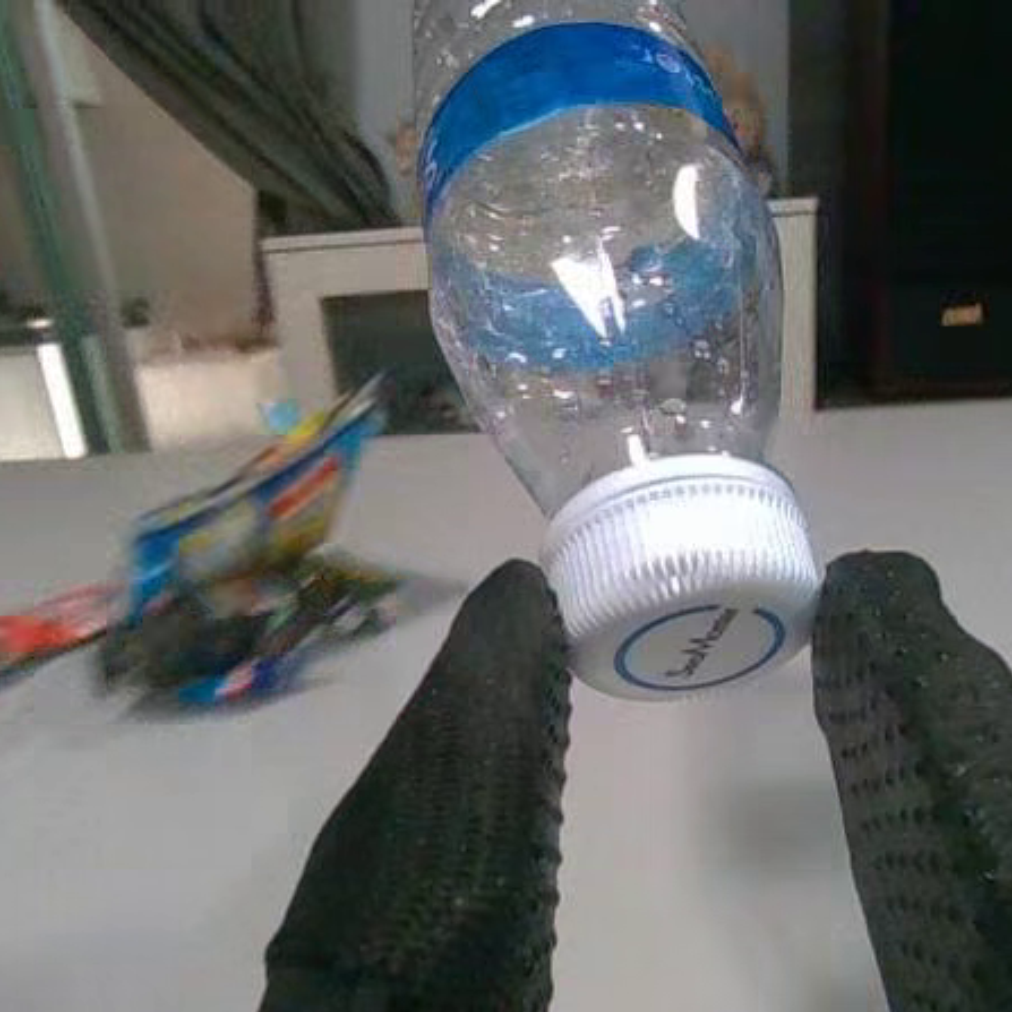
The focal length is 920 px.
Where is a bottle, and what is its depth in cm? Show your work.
Pixel: (605, 295)
Endpoints: (451, 362), (779, 318)
Size in pixels = √((779 - 451)² + (362 - 318)²) = 331 px
Real size ≈ 4.7 cm
Depth = focal length · real size / size in pixels = 920 · 4.7 / 331 = 13.1 cm
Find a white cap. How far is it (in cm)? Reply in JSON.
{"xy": [682, 567], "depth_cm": 9.1}
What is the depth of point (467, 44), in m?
0.143
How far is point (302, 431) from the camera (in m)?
0.382
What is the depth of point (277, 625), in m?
0.354
